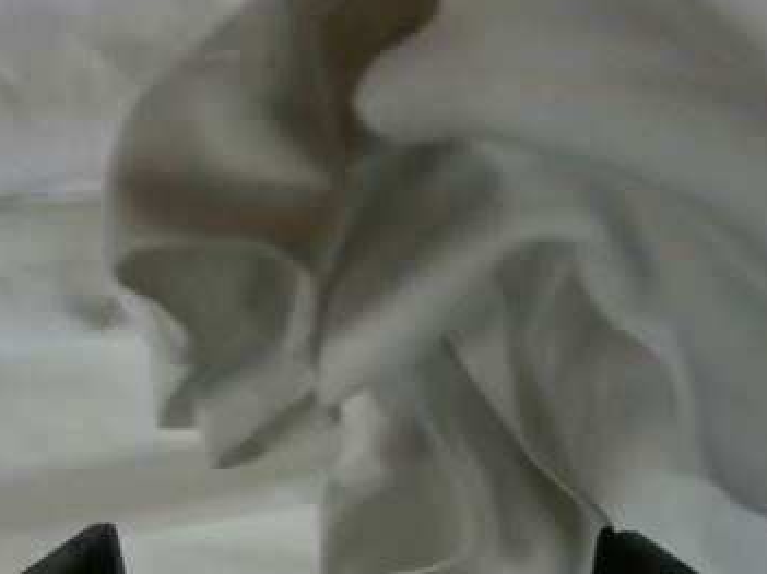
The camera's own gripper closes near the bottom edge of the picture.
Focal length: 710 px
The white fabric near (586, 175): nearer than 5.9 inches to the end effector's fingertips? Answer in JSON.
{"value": true}
